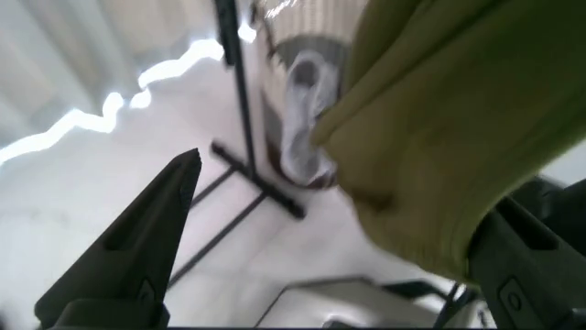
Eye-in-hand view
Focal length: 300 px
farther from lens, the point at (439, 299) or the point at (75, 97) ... the point at (75, 97)
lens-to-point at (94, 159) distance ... 1001 mm
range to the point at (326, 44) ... 940 mm
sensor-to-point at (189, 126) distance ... 1109 mm
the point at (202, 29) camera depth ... 1277 mm
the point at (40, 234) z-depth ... 847 mm
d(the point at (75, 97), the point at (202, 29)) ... 569 mm
